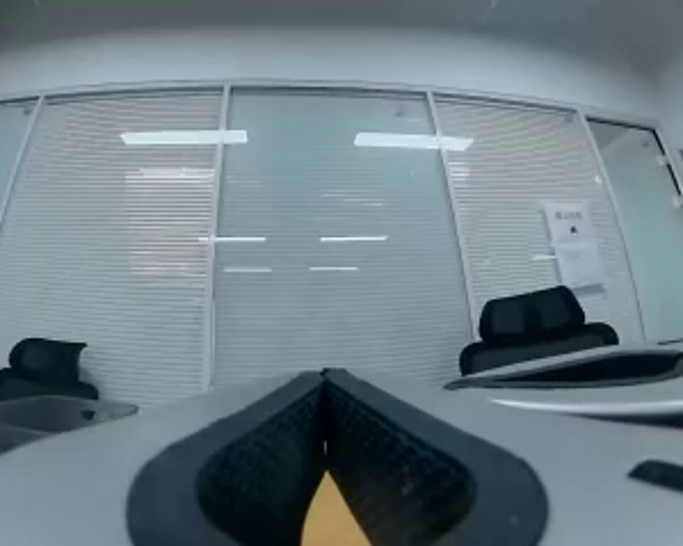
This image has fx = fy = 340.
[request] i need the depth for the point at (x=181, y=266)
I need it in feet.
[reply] 4.3 ft
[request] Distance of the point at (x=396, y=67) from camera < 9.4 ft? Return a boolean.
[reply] True
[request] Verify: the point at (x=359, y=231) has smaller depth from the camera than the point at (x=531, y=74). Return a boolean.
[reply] True
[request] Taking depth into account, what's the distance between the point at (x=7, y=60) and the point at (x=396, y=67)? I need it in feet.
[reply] 7.9 ft
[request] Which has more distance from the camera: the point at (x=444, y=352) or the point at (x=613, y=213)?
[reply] The point at (x=613, y=213)
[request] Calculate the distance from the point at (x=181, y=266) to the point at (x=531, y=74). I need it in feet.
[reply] 7.4 ft
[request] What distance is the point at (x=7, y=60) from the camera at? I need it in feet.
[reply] 4.2 ft
